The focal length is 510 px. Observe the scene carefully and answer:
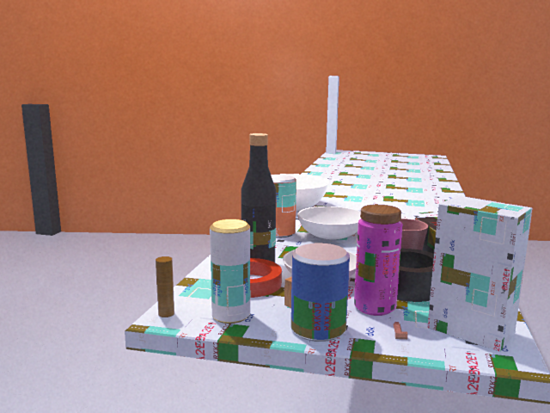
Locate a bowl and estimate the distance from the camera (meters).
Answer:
(330, 217), 1.136 meters

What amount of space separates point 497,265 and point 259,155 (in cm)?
41.3

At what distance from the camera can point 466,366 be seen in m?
0.59

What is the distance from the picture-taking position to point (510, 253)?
1.930 feet

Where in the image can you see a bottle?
(259, 200)

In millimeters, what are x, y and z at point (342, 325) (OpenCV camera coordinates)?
(87, 153, 653)

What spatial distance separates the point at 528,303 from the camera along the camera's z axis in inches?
101.77

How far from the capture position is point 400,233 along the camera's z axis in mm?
695

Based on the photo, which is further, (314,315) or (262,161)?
(262,161)

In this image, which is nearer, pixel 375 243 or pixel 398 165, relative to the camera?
pixel 375 243

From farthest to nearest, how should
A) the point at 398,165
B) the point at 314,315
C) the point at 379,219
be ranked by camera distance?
the point at 398,165
the point at 379,219
the point at 314,315

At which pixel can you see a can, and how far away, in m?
(285, 205), 1.042 m

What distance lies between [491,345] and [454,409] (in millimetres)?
1300

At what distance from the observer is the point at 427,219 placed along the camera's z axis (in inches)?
36.56

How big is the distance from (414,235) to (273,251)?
24.4 cm

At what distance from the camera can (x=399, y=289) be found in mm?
764

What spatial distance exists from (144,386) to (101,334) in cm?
48.7

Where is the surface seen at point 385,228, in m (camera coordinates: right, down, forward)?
(0.149, 0.030, 0.679)

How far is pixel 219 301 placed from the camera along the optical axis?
687 millimetres

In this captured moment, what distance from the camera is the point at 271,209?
0.86m
